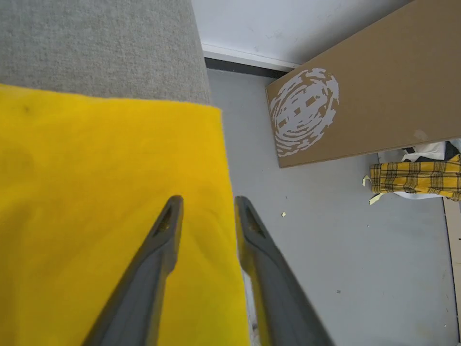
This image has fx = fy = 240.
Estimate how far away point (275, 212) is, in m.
0.633
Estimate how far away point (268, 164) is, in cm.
64.4
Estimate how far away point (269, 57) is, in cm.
60.1
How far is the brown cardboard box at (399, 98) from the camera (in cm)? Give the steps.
True size ≈ 24.8 cm
Edges: (386, 16), (408, 146)
Apparent size = √((408 − 386)² + (146 − 16)²) = 132 px
Distance = focal length × true size / apparent size = 240 × 24.8 / 132 = 45.1 cm
